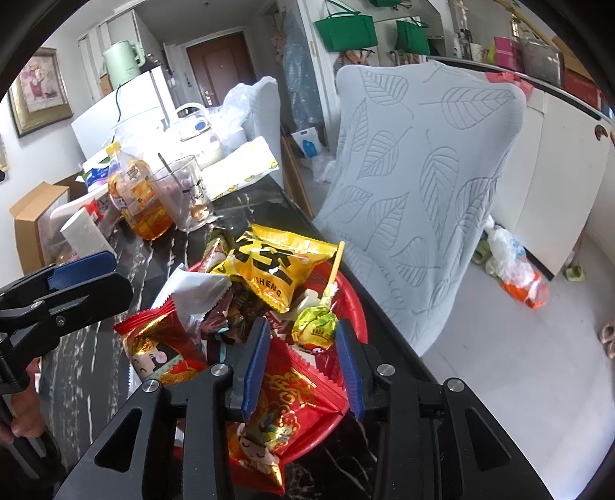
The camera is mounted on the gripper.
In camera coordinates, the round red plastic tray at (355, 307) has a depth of 0.143 meters.
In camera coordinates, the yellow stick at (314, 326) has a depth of 0.122 meters.
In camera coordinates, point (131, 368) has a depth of 0.200 meters.
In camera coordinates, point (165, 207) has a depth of 0.332 meters.
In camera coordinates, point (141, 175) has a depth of 0.310 meters.
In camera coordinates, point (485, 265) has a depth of 0.979 meters.
